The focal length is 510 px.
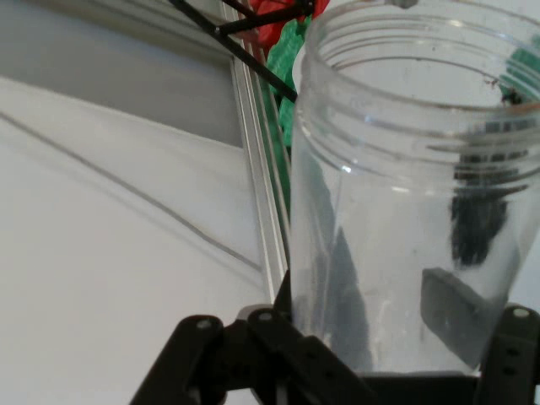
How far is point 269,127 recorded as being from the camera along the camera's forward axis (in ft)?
3.08

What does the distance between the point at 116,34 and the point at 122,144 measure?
0.29 meters

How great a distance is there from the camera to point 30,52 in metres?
0.85

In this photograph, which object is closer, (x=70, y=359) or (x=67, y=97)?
(x=70, y=359)

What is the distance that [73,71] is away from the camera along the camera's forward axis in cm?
87.7

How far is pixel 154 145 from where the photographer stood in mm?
869

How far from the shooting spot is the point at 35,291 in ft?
1.99

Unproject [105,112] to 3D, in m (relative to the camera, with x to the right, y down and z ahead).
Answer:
(-0.274, -0.150, 0.853)

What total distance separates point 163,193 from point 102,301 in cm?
22.0

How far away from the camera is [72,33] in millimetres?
935

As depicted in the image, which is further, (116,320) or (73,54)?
(73,54)

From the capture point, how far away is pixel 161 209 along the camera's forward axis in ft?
2.57

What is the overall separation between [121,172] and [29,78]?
0.22 m

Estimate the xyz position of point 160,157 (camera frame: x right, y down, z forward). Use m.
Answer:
(-0.183, -0.077, 0.857)

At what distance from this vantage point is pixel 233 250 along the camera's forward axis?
2.639 ft

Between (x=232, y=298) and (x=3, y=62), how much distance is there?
516mm

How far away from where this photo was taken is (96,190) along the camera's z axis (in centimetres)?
74.6

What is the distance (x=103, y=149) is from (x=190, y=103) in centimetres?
24.4

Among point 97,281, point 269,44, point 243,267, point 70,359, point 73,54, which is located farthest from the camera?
point 269,44

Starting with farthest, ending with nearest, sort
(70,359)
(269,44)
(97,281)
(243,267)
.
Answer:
(269,44)
(243,267)
(97,281)
(70,359)

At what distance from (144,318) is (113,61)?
51.9cm

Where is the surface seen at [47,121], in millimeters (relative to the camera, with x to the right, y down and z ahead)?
(-337, -124, 780)

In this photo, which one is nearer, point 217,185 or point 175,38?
point 217,185
